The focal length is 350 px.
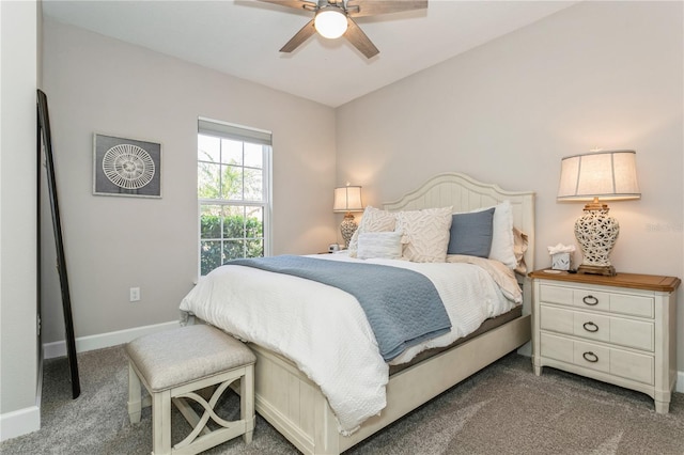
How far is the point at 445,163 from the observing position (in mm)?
3326

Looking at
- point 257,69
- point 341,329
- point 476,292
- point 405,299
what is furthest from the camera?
point 257,69

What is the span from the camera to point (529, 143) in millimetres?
2740

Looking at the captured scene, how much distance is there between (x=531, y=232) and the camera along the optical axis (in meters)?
2.67

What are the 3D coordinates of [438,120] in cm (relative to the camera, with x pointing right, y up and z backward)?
(94, 105, -337)

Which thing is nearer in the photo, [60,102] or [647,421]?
[647,421]

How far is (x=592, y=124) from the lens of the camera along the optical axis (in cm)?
242

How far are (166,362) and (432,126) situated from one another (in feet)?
9.88

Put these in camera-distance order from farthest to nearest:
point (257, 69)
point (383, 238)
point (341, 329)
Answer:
point (257, 69)
point (383, 238)
point (341, 329)

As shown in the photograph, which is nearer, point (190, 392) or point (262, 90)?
point (190, 392)

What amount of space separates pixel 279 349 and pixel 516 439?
1.20 m

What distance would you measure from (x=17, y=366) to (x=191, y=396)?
96 centimetres

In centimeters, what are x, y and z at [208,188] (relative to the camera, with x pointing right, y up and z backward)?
(-136, 40, -353)

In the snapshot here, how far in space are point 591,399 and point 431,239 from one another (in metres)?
1.31

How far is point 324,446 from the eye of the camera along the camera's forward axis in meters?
1.35

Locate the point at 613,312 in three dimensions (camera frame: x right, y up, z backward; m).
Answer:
(1.57, -0.49, -1.99)

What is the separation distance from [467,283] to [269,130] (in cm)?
279

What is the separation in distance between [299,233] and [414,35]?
2.38 m

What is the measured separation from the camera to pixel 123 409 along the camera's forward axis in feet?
6.19

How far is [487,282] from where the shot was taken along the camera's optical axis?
2.20 meters

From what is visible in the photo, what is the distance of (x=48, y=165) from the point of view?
197 centimetres

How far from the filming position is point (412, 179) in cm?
363

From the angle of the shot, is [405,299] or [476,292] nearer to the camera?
[405,299]
